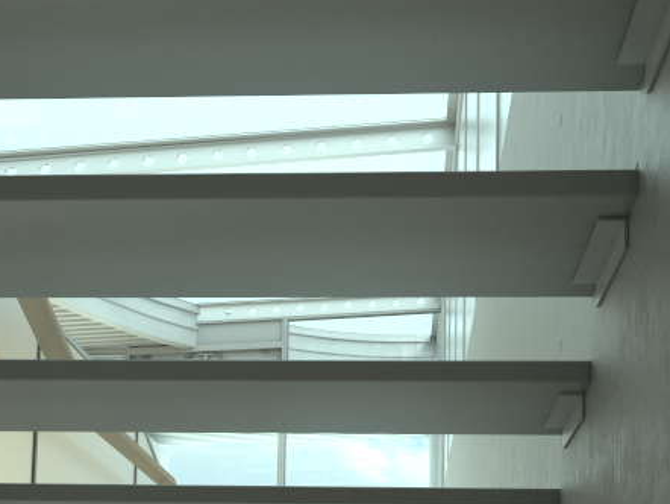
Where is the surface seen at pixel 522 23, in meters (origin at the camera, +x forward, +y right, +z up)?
(1.82, 0.25, 0.29)

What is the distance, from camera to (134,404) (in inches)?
102

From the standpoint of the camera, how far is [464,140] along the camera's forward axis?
32.5 feet

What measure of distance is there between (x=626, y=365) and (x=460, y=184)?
37 centimetres

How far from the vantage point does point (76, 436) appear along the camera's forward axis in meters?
4.63

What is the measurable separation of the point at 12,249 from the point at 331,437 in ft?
45.3

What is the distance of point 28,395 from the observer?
2.53 meters

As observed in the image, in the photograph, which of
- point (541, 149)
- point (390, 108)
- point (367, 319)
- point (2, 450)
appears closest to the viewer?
point (541, 149)

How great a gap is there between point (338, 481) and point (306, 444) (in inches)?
24.4

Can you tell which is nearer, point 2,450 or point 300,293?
point 300,293

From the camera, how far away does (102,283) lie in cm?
237

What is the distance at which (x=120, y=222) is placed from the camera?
6.84 ft

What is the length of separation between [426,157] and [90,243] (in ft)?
33.1

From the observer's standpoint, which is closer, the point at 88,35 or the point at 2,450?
the point at 88,35

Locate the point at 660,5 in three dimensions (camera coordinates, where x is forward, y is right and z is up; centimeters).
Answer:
(176, 41, 30)

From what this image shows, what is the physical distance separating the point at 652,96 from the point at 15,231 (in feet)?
3.28

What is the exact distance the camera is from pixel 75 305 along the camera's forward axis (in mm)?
14216

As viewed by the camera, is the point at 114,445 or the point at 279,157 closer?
the point at 114,445

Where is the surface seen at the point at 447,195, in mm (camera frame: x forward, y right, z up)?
(1965, 165, 76)

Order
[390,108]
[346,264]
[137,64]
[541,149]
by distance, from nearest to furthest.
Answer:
[137,64]
[346,264]
[541,149]
[390,108]

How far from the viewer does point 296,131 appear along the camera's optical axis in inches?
450

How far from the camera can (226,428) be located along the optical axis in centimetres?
281

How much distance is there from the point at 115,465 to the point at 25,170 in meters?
6.76
